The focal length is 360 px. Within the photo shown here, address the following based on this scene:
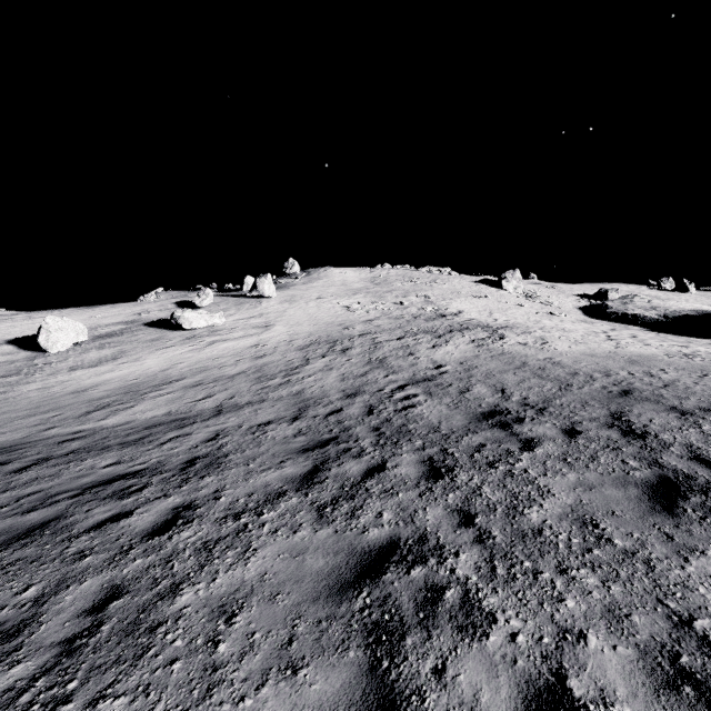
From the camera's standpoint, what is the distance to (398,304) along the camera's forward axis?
36656 millimetres

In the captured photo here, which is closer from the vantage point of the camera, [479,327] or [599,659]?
[599,659]

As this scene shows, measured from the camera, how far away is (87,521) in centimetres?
538

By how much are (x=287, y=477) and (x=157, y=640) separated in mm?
3251

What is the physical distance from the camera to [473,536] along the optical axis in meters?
4.20

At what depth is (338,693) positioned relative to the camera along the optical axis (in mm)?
2551

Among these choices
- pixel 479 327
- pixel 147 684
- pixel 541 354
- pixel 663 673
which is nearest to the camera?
pixel 663 673

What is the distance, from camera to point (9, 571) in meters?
4.31

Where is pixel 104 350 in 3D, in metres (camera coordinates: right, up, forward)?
(-15.32, 0.31, 21.73)

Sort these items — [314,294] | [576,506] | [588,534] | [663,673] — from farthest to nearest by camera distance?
[314,294] > [576,506] > [588,534] > [663,673]

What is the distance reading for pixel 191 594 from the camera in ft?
12.0

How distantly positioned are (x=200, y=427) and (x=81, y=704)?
25.4 ft

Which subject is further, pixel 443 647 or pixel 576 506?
pixel 576 506

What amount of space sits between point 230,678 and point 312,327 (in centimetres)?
2416

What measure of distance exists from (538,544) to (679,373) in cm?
1154

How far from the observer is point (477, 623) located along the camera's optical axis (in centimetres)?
303

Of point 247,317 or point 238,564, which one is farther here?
point 247,317

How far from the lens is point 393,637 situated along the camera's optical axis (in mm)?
2973

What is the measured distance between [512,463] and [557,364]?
29.7 ft

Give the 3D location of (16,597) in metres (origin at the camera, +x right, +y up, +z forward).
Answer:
(-3.67, -2.62, 3.85)

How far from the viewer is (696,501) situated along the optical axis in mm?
4516

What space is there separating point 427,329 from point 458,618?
68.5 ft

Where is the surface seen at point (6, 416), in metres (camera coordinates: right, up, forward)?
(-12.90, -2.24, 13.12)
